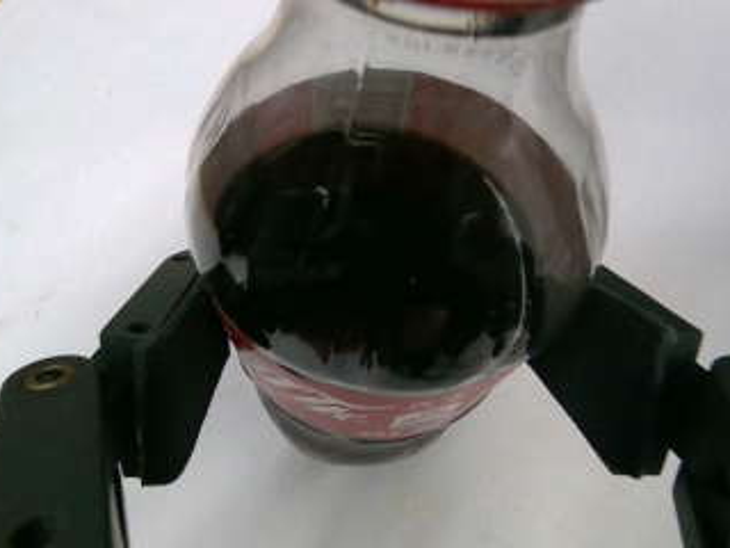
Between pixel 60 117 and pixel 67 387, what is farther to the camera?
pixel 60 117

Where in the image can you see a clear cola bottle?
[393,250]

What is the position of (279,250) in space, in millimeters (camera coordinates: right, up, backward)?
(-12, 3, -68)

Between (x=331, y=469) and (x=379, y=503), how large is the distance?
0.83 inches

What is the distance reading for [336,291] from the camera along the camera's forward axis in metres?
0.068

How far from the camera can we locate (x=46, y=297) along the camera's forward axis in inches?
7.97

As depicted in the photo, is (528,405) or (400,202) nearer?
(400,202)

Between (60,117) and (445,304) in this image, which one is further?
(60,117)

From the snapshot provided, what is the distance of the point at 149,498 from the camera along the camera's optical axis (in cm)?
17.3

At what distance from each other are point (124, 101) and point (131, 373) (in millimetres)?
233

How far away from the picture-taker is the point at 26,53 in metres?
0.266

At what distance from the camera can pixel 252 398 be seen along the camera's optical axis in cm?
19.3

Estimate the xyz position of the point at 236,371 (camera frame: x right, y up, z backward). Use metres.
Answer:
(-0.052, -0.039, -0.198)

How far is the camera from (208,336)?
0.091m

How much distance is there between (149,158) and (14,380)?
197 mm

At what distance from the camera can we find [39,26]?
0.277 metres

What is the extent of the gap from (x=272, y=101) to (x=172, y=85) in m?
0.230

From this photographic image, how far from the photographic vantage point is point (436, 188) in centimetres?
6.5
